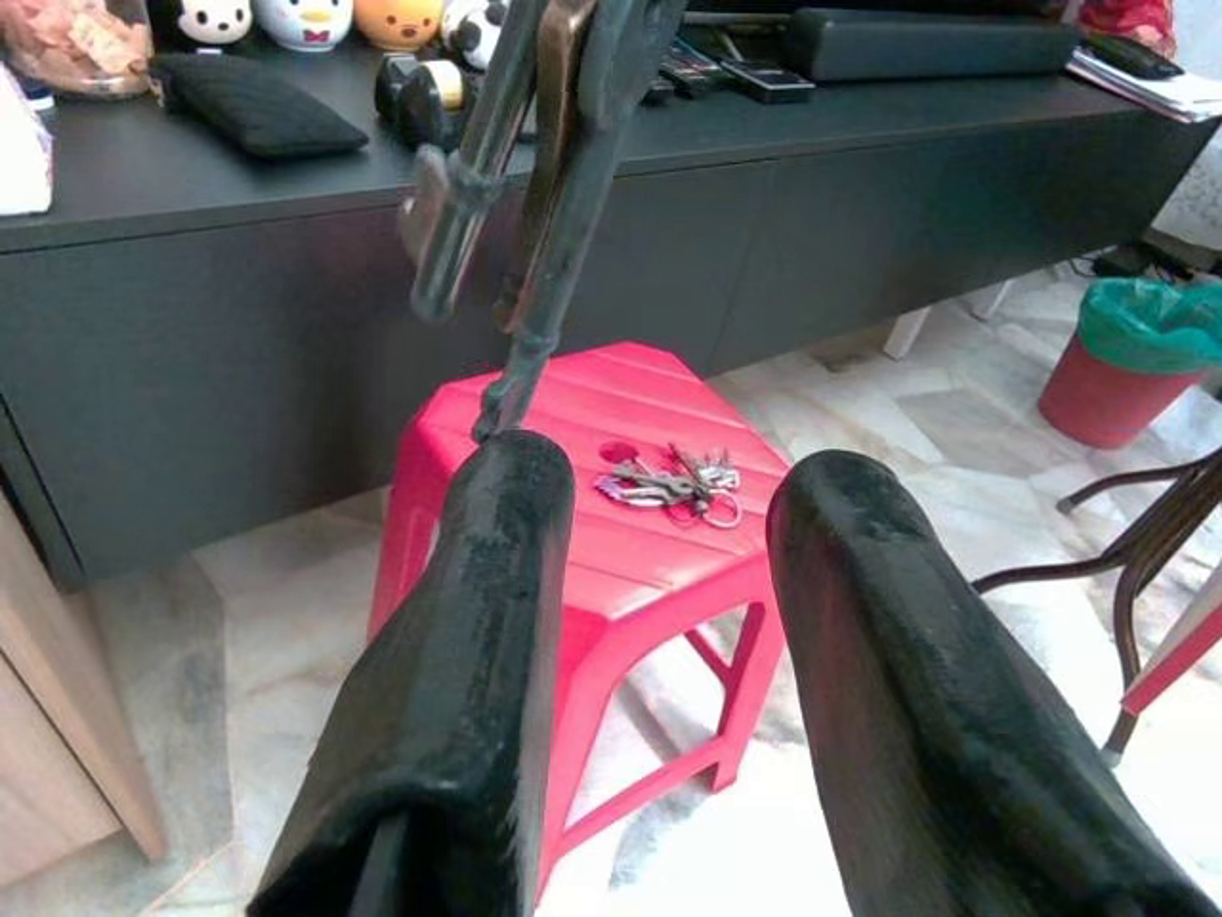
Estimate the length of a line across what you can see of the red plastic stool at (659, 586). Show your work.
Actual size ~ 43.5 cm
Opposite edges: (651, 349), (667, 790)
Apparent size = sqrt((667 - 651)**2 + (790 - 349)**2) = 441 px
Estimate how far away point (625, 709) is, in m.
0.96
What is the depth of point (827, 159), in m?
0.95
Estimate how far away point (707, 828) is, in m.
0.86
